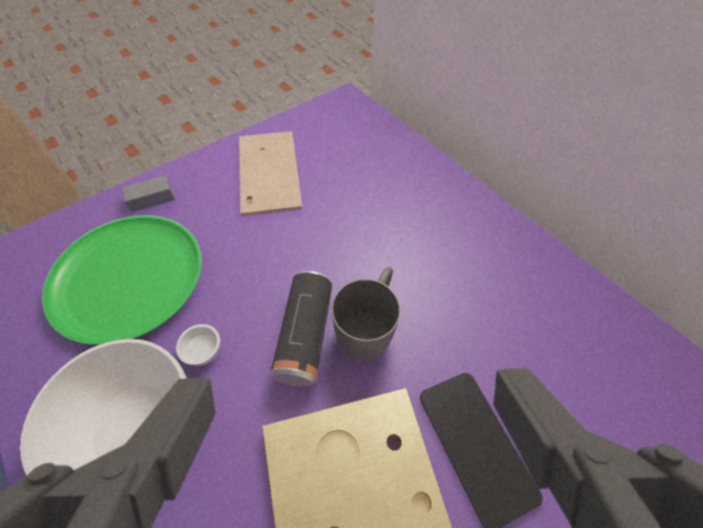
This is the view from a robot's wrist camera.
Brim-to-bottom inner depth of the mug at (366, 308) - 77 millimetres
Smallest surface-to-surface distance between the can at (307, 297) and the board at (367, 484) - 30 millimetres
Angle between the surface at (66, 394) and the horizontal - 69°
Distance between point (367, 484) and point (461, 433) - 118 millimetres
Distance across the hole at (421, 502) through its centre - 20 millimetres
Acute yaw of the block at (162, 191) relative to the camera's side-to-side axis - 24°
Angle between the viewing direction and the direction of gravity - 33°
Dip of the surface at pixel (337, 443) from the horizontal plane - 0°
